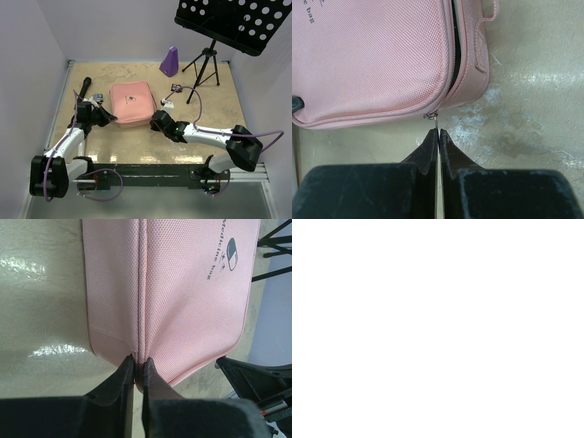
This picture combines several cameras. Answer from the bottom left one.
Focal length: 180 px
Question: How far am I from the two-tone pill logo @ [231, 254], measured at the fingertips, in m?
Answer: About 0.153 meters.

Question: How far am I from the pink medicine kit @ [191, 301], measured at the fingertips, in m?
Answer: About 0.069 meters.

